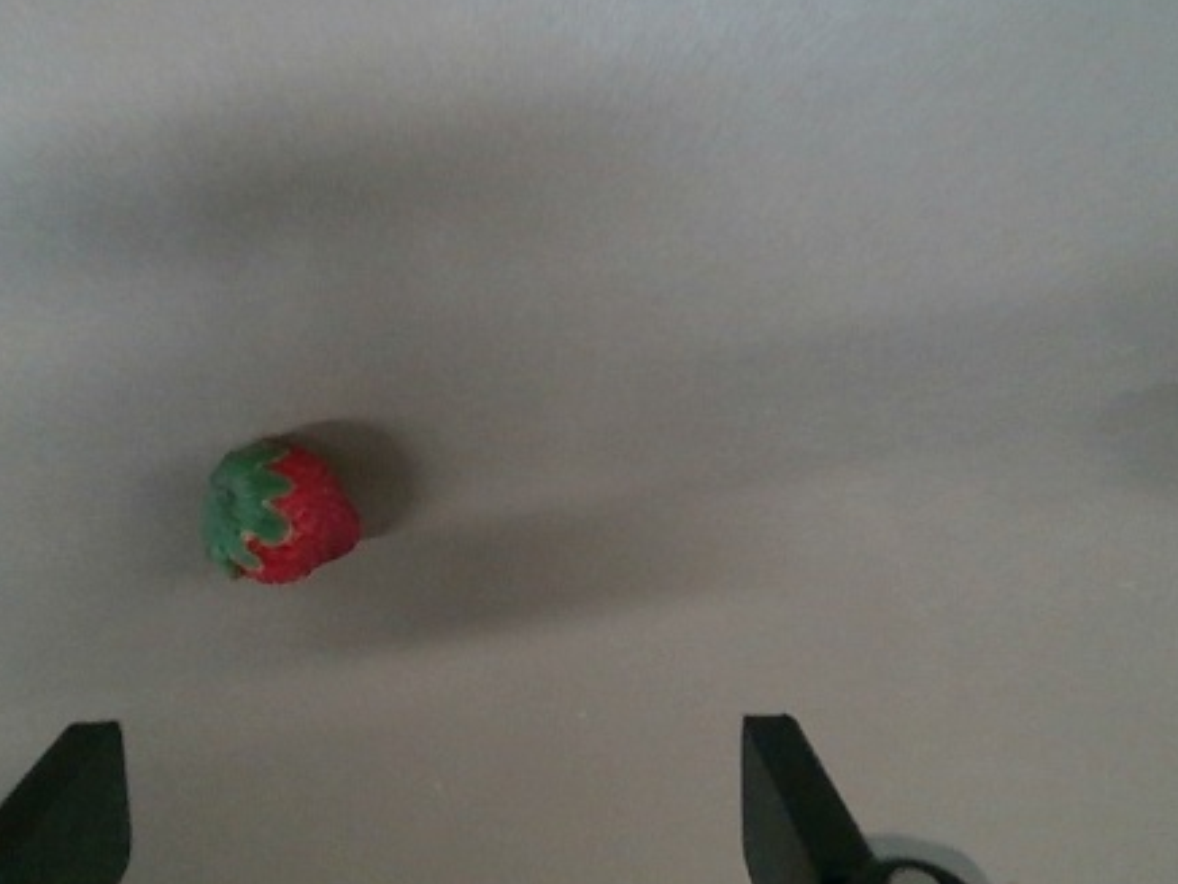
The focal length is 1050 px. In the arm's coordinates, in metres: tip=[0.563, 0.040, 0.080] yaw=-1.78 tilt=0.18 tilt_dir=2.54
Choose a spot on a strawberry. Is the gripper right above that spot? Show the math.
Strawberry: at (282, 509)
Spot straight below the gripper: (482, 498)
Offset right in the image ≈ -0.041 m
Offset up in the image ≈ 0.009 m
Image right, in the arm's axes = (cos(yaw), sin(yaw)) = (cos(-1.78), sin(-1.78)) = (-0.208, -0.978)
Image up, in the arm's axes = (-sin(yaw), cos(yaw)) = (0.978, -0.208)
Move = offset right · image right + offset up · image up = -0.041 · (-0.208, -0.978) + 0.009 · (0.978, -0.208) = (0.017, 0.038) m
Goal = tip + move = (0.563, 0.040) + (0.017, 0.038) = (0.580, 0.078) m
Length of the move = √(0.017² + 0.038²) = 0.042 m
Lined up (within 0.02 m)? 0.042 ≥ 0.02, so no
